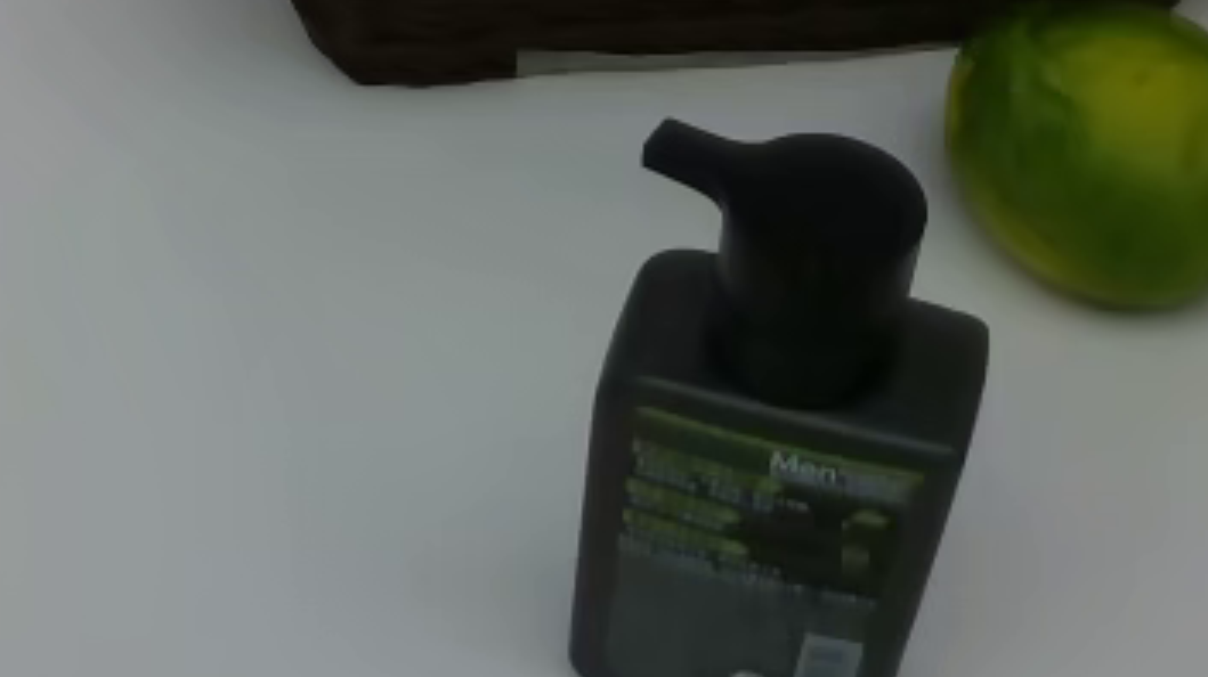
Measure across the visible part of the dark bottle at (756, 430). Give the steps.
Actual size ≈ 6.1 cm
Edges: (596, 400), (959, 470)
Size in the image = √((959 − 596)² + (470 − 400)²) = 370 px
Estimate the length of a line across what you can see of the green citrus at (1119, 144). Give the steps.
Actual size ≈ 6.9 cm
Edges: (1119, 5), (1119, 306)
Size in the image = 306 − 5 = 301 px
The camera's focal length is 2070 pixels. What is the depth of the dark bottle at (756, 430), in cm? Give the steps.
Depth = focal length × actual size ÷ size in the image = 2070 × 6.1 ÷ 370 = 34.1 cm
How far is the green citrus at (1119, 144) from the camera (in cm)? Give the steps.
Depth = focal length × actual size ÷ size in the image = 2070 × 6.9 ÷ 301 = 47.5 cm
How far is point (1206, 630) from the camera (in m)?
0.43
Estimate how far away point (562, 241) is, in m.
0.51
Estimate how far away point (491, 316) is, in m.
0.49
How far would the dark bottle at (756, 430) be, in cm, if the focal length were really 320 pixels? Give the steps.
Depth = focal length × actual size ÷ size in the image = 320 × 6.1 ÷ 370 = 5.3 cm
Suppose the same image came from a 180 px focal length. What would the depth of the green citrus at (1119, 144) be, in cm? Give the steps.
Depth = focal length × actual size ÷ size in the image = 180 × 6.9 ÷ 301 = 4.1 cm
